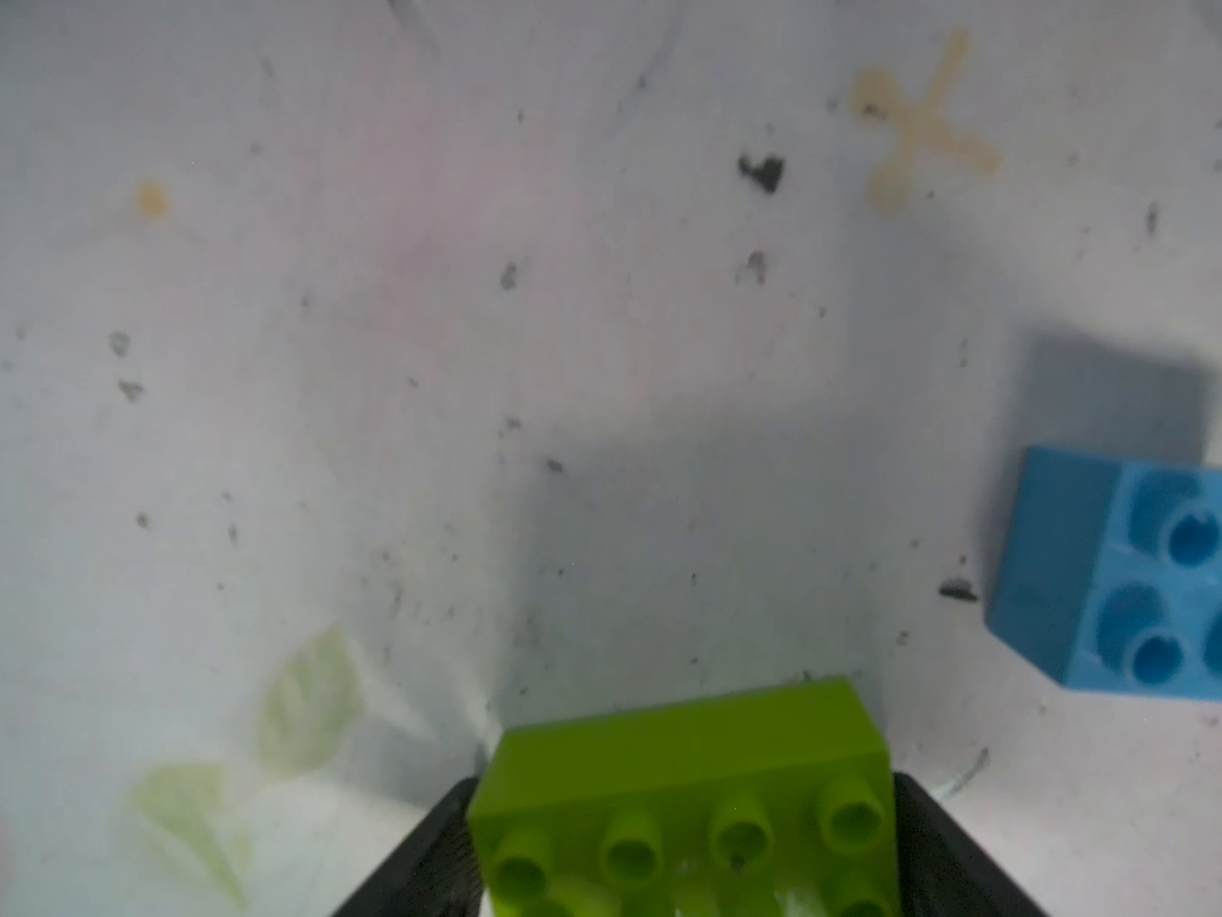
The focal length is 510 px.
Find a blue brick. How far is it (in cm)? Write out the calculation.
Location: (1164, 572)
Endpoints: (1152, 696), (1180, 467)
Span in the image = sqrt((1180 - 1152)^2 + (696 - 467)^2) = 231 px
True span ≈ 3.1 cm
Distance = focal length * true span / span in the image = 510 * 3.1 / 231 = 6.8 cm
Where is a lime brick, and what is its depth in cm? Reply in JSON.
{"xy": [665, 735], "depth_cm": 8.4}
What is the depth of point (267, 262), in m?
0.077
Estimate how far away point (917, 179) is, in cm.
7.7
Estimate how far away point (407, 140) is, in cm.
7.4
